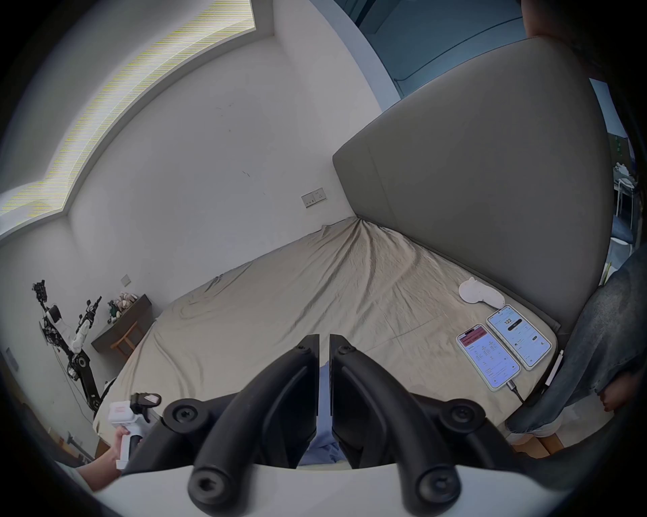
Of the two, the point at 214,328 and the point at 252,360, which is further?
the point at 214,328

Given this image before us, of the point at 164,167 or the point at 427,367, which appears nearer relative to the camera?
the point at 427,367

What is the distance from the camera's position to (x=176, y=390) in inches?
17.29

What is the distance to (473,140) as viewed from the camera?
242mm

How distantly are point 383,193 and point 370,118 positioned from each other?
3.332ft

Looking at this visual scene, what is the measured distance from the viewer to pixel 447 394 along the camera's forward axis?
22.7 cm

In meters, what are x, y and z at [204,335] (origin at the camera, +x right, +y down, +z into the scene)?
(-0.545, 0.352, 0.728)

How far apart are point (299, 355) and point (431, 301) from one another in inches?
18.06

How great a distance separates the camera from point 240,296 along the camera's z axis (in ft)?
3.17

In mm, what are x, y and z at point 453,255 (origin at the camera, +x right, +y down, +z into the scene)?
(392, -9, 492)

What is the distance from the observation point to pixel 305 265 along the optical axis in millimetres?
985

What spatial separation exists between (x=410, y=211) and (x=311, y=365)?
26.29 inches

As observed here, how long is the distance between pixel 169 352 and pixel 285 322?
700 millimetres

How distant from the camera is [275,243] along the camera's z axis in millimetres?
1523

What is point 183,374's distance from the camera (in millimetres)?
514

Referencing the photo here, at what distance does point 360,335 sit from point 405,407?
422 millimetres

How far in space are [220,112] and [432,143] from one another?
1556mm

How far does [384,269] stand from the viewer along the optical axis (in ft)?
2.15

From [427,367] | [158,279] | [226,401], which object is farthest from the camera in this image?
[158,279]

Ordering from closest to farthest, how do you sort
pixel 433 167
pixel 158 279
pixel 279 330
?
pixel 433 167, pixel 279 330, pixel 158 279

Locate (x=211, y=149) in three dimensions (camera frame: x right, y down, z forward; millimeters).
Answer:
(-872, -850, 1173)

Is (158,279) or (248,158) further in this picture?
(158,279)

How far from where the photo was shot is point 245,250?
4.923 ft
